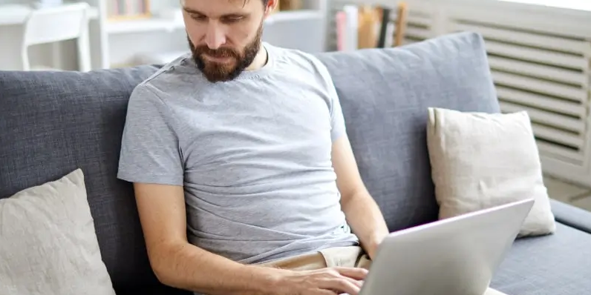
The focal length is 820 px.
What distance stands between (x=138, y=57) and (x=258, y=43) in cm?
254

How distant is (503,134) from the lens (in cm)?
202

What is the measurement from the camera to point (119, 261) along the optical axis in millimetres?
1633

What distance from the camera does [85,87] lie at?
5.42 feet

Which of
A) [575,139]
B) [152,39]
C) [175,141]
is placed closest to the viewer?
[175,141]

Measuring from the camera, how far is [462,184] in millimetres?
1950

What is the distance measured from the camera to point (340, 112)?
5.99ft

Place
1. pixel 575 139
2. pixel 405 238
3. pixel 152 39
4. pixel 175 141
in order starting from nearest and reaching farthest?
pixel 405 238
pixel 175 141
pixel 575 139
pixel 152 39

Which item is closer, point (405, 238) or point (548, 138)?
point (405, 238)

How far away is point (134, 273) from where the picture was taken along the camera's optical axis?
1.66 m

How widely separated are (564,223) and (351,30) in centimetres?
201

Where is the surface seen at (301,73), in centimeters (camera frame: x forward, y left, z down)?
(178, -1, -16)

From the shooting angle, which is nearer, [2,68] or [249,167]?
[249,167]

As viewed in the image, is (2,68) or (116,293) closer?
(116,293)

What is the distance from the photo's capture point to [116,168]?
1631mm

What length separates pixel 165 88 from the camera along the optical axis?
5.22 ft

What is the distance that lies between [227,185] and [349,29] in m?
2.45

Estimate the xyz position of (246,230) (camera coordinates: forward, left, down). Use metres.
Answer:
(1.57, 0.09, 0.16)

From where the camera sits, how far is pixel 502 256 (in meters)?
1.47

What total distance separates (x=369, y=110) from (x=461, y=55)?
39cm

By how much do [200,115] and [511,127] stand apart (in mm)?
860

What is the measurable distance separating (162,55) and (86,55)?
42cm

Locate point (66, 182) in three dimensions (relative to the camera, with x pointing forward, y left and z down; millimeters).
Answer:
(1543, 434, 67)
